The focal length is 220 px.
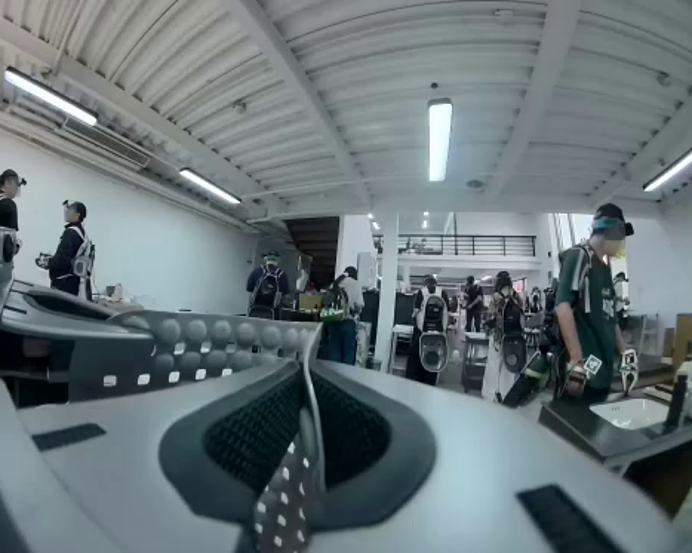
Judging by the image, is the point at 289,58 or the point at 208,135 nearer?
the point at 289,58

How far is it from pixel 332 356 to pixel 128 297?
3.087 meters

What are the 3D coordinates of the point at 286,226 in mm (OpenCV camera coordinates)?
(-1279, -1094, 4656)

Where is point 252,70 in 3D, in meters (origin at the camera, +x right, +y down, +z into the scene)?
(-0.706, -1.689, 1.274)

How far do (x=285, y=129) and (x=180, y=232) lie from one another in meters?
2.922

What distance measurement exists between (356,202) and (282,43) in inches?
107.98

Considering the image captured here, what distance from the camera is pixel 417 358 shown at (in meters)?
2.671

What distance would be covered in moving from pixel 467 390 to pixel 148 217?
557.0cm

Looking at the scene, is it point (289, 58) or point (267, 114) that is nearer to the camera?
point (289, 58)

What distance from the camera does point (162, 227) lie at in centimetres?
304.1

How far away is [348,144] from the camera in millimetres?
2306

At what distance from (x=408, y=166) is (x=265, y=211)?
285.5cm

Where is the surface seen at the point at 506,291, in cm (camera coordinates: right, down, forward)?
(194.3, 21.4, 251.7)

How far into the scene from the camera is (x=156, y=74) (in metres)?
1.066

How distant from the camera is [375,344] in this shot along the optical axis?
3.365 metres

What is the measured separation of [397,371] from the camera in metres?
3.336

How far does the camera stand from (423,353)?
96.41 inches

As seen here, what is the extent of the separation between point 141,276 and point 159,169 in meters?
1.830

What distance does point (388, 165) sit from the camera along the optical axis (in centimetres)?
266.5

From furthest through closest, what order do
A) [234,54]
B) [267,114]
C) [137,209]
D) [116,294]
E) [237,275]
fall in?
1. [237,275]
2. [137,209]
3. [116,294]
4. [267,114]
5. [234,54]

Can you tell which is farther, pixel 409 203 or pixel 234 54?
pixel 409 203

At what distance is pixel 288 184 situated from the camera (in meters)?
3.324

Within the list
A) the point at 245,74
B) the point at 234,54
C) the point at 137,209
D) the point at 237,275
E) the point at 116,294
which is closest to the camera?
the point at 234,54
